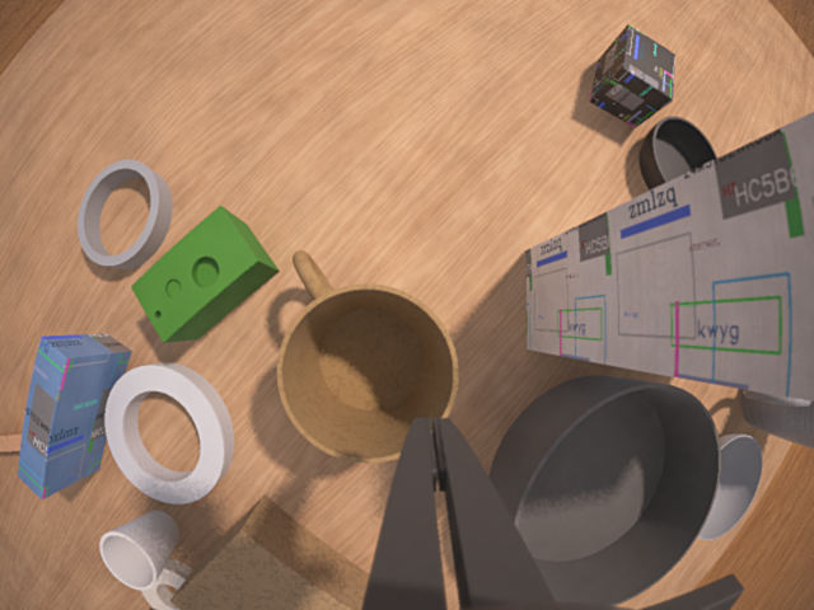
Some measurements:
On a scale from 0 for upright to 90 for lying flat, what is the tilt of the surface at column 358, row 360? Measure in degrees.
90°
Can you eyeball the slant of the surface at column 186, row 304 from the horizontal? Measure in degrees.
0°
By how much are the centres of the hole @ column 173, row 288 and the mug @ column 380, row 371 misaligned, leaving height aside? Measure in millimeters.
141 mm
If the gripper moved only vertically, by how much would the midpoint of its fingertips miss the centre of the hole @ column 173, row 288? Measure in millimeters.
169 mm
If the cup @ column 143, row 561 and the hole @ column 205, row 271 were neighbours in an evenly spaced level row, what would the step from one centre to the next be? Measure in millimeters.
241 mm
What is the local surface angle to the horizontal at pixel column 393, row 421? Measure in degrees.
84°
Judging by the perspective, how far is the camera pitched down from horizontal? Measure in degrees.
86°
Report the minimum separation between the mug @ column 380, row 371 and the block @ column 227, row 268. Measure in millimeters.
23 mm
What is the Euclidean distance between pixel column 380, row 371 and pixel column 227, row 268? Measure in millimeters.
133 mm
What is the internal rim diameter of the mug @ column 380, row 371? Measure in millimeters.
91 mm
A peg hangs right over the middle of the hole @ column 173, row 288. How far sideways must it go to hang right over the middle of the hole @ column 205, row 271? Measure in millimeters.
26 mm
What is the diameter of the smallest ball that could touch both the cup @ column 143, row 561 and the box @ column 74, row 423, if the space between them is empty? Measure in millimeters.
54 mm
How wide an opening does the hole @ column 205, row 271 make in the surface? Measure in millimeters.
21 mm
